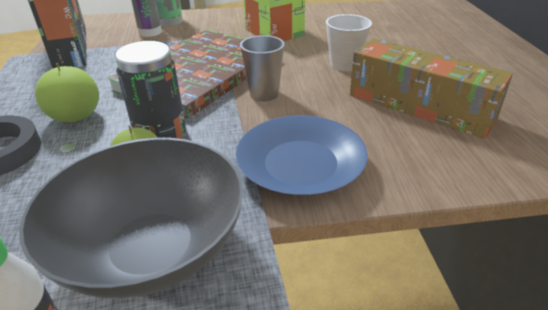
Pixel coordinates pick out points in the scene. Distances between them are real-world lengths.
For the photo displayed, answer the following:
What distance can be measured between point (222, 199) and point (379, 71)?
1.052 feet

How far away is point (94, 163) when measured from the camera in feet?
1.519

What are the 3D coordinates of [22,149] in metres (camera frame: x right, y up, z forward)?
(-0.310, 0.007, 0.548)

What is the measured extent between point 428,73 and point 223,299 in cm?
40.1

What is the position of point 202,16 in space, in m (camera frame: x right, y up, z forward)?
(-0.162, 0.315, 0.984)

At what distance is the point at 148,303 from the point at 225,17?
0.732m

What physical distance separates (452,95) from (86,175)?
464 mm

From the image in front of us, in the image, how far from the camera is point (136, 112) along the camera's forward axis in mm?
541

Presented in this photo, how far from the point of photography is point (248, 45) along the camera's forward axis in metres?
0.660

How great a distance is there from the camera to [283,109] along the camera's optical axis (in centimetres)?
65.2

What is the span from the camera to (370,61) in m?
0.627

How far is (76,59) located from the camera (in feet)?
2.523

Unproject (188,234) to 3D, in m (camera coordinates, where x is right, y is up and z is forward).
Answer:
(-0.087, -0.082, 0.446)

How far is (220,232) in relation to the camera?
42.2cm

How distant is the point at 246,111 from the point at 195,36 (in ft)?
0.850

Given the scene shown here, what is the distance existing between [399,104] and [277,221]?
28.8cm

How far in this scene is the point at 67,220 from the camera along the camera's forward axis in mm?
434

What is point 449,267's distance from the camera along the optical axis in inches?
50.04
